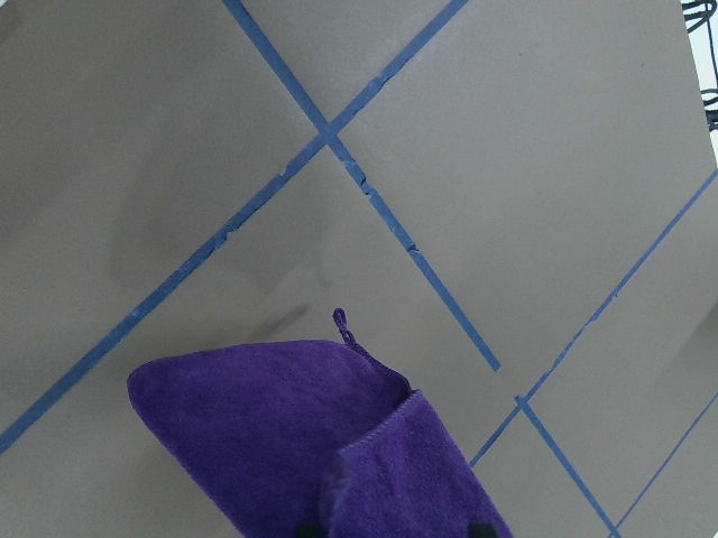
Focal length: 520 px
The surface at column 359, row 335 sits 45.6 centimeters from the camera.
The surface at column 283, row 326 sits 41.5 centimeters from the camera.
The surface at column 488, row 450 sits 59.7 centimeters from the camera.
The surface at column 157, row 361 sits 35.1 centimeters from the camera.
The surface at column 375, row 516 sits 22.1 centimeters from the camera.
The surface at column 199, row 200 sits 35.4 centimeters from the camera.
